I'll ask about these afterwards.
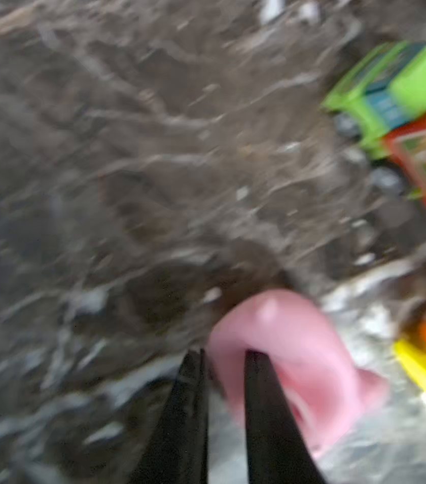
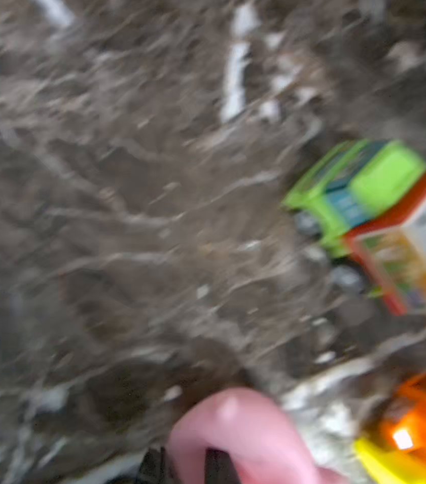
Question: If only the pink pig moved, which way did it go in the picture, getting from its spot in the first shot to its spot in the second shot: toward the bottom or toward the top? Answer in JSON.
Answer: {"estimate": "toward the bottom"}

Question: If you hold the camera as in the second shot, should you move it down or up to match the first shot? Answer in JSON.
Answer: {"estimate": "down"}

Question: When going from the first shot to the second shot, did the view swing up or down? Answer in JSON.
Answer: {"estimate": "up"}

